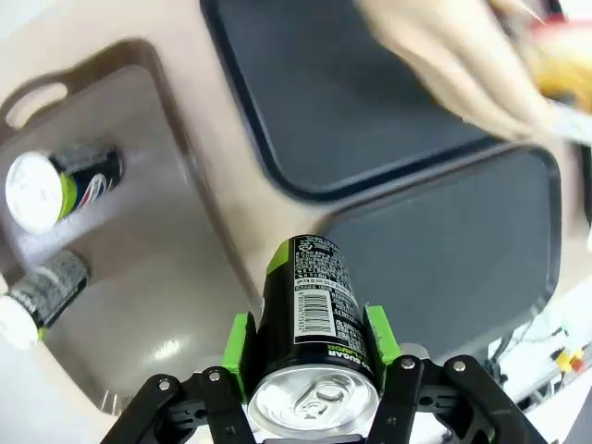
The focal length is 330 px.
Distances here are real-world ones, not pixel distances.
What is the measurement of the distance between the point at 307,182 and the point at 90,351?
33.8cm

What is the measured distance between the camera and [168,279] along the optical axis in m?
0.324

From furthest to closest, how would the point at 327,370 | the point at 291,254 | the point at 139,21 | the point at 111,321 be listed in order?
the point at 111,321 → the point at 139,21 → the point at 291,254 → the point at 327,370

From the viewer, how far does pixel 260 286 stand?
0.343m

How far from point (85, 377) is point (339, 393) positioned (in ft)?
1.351

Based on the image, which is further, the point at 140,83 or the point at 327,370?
the point at 140,83

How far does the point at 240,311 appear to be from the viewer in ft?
1.142

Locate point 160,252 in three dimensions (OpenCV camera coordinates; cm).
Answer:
(-14.2, 1.3, 31.2)

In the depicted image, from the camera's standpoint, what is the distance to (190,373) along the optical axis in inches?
14.64

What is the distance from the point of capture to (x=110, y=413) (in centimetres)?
36.3

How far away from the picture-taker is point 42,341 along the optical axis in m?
0.338

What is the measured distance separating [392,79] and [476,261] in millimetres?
235

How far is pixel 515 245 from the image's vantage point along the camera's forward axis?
14.58 inches

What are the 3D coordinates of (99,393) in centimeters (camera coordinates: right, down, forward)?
(-27.7, 21.1, 36.4)

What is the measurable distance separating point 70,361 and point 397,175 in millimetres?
450

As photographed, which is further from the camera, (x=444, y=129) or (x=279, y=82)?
(x=444, y=129)

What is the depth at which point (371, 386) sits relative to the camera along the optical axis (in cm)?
10.0

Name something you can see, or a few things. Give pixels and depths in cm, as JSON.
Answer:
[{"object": "slim dark green-banded soda can", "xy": [309, 288], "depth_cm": 13.4}]
